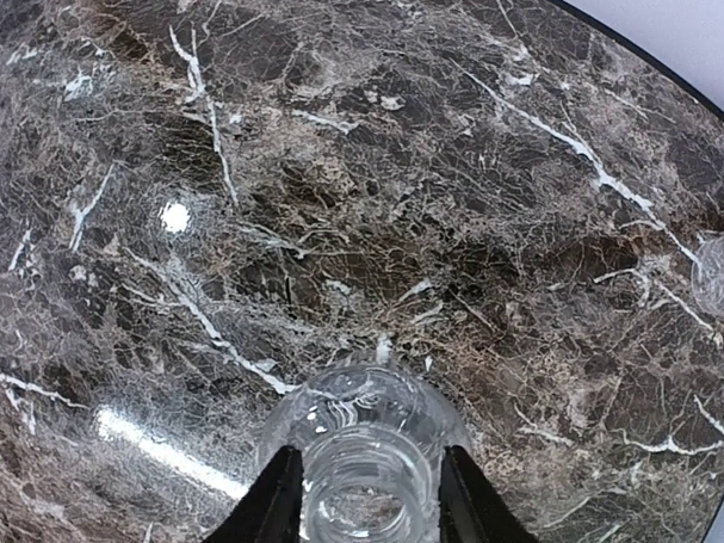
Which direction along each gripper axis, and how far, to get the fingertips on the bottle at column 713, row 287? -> 30.4 centimeters to the right, 5.4 centimeters down and 17.5 centimeters forward.
